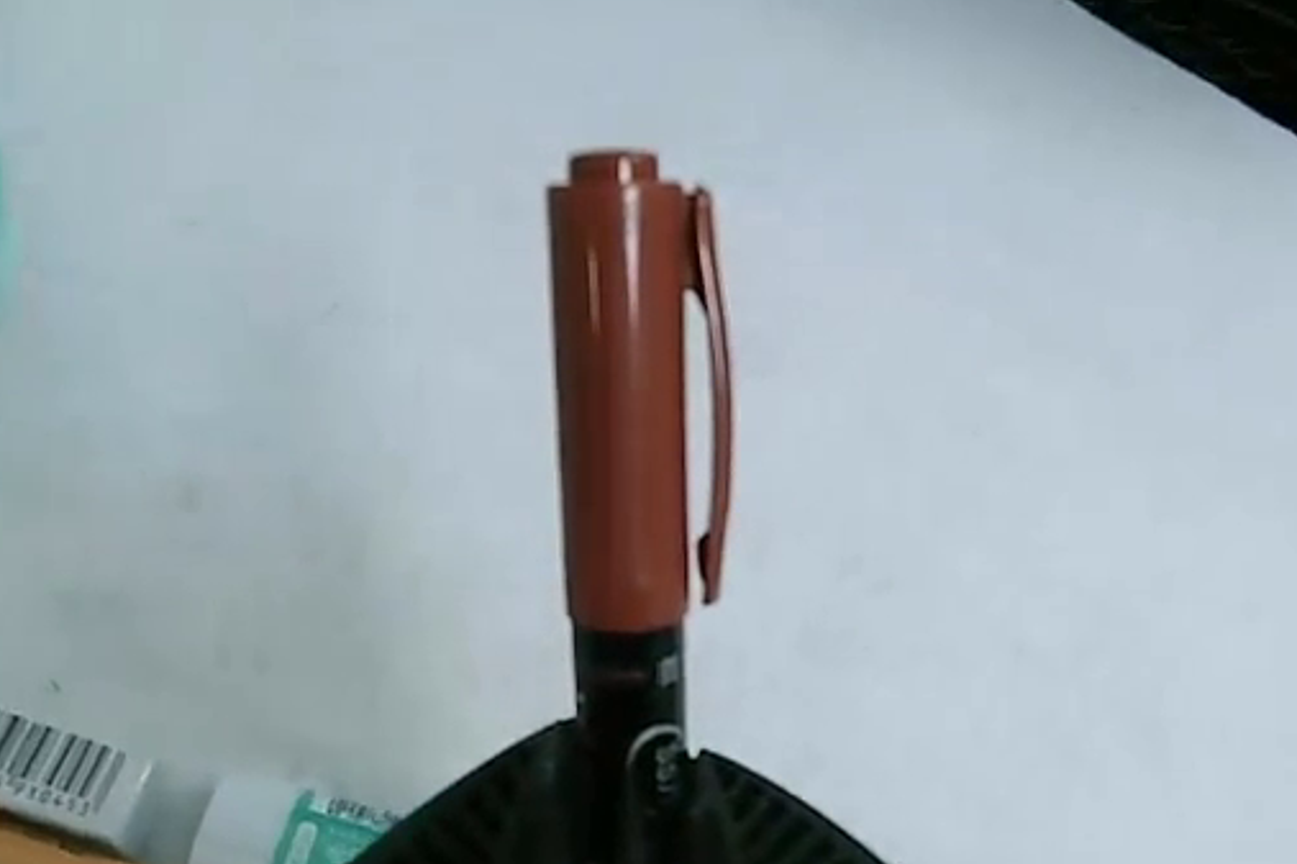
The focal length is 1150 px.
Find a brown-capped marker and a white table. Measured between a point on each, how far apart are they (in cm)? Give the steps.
Brown-capped marker: at (629, 393), depth ≈ 10.6 cm
White table: at (1121, 493), depth ≈ 27.4 cm
Difference in the image plane ≈ 10.9 cm
Depth difference = 27.4 - 10.6 = 16.8 cm
Straight-line distance = sqrt(difference in the image plane^2 + depth difference^2) = sqrt(10.9^2 + 16.8^2) = 20.0 cm
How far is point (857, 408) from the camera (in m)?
0.265
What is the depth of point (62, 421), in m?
0.218
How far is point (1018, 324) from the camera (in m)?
0.286
